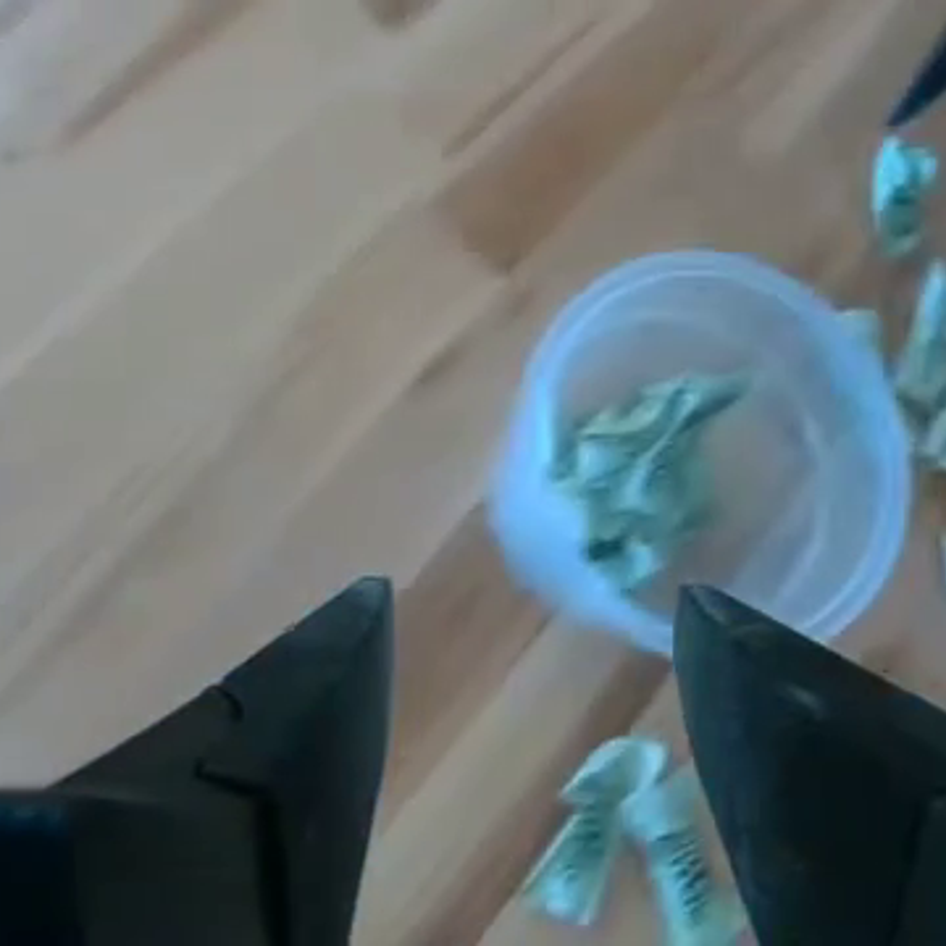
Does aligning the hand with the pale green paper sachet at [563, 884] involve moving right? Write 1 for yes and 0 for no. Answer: 1
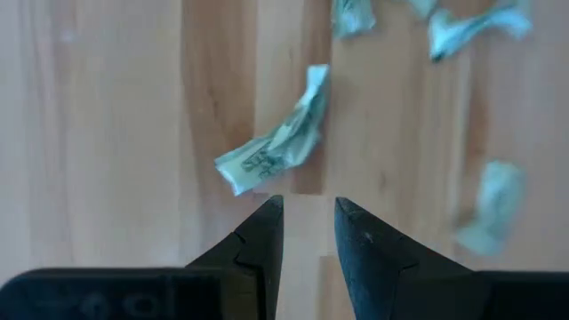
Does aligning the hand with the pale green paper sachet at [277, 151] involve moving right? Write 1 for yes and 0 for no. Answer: 0
